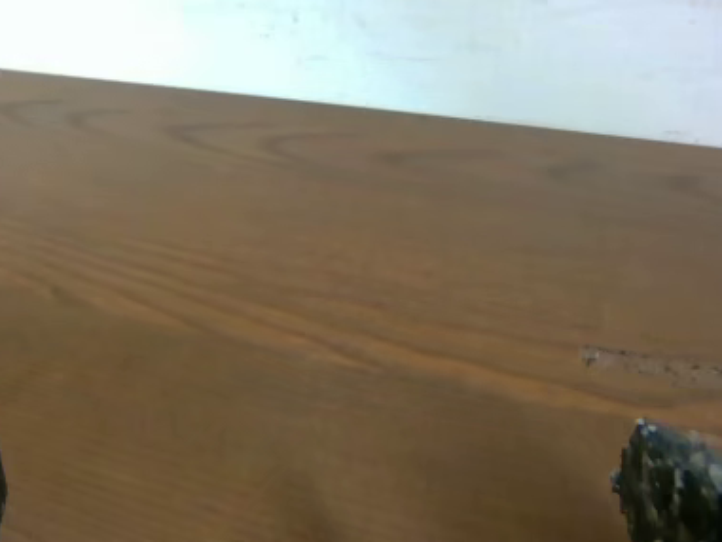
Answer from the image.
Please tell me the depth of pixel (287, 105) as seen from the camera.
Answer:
60.3 cm
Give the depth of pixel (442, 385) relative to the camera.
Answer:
31.0 cm
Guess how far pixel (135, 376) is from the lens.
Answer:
30.3 cm
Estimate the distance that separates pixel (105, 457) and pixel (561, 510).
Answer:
19.5 cm
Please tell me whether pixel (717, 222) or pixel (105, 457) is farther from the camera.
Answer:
pixel (717, 222)
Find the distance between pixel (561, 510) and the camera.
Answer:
25.7 cm
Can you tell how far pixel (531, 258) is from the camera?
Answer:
40.5 cm
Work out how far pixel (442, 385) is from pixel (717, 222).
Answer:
26.4 cm
